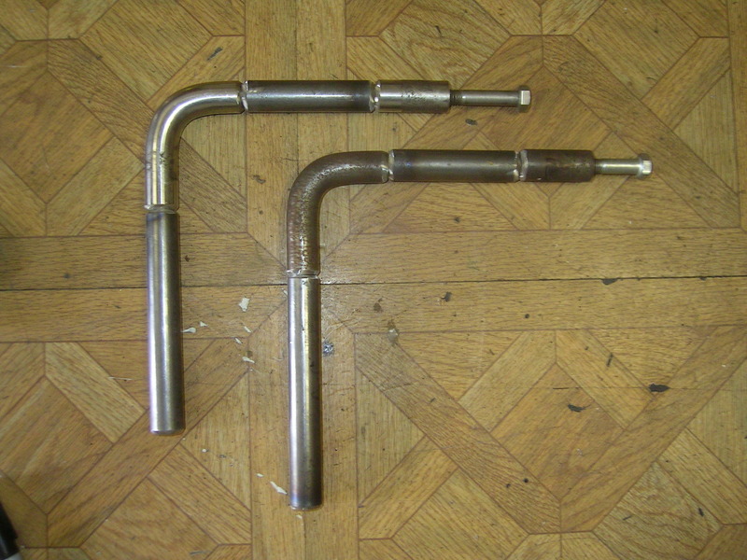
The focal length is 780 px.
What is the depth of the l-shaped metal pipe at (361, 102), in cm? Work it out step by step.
Endpoints: (155, 434), (526, 87)
True size ≈ 39.2 cm
Size in the image = √((526 − 155)² + (434 − 87)²) = 508 px
Distance from the camera = focal length × true size / size in the image = 780 × 39.2 / 508 = 60.2 cm
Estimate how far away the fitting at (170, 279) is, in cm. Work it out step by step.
Endpoints: (154, 433), (528, 88)
True size ≈ 39.3 cm
Size in the image = √((528 − 154)² + (433 − 88)²) = 509 px
Distance from the camera = focal length × true size / size in the image = 780 × 39.3 / 509 = 60.2 cm
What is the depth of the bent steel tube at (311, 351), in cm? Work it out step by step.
Endpoints: (645, 158), (294, 508)
True size ≈ 38.3 cm
Size in the image = √((645 − 294)² + (508 − 158)²) = 496 px
Distance from the camera = focal length × true size / size in the image = 780 × 38.3 / 496 = 60.2 cm
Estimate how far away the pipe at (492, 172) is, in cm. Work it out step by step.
Endpoints: (645, 158), (294, 508)
True size ≈ 38.3 cm
Size in the image = √((645 − 294)² + (508 − 158)²) = 496 px
Distance from the camera = focal length × true size / size in the image = 780 × 38.3 / 496 = 60.2 cm
